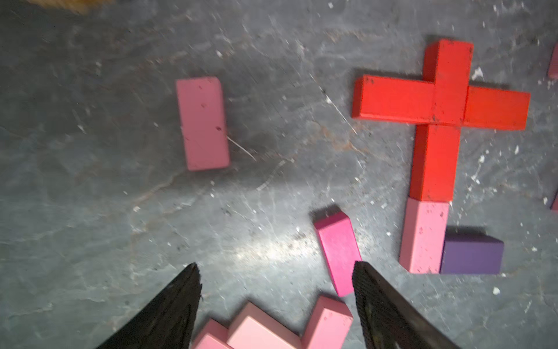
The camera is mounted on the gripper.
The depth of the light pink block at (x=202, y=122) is 13.9 centimeters.
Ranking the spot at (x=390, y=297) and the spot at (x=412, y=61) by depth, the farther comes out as the spot at (x=412, y=61).
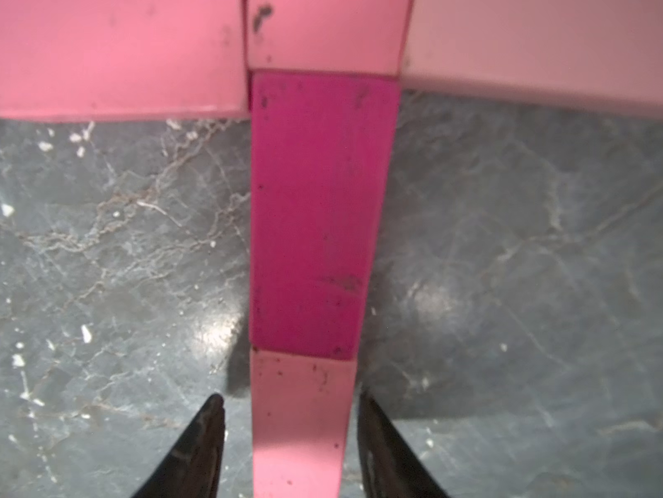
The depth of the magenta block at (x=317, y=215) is 6.0 centimeters.
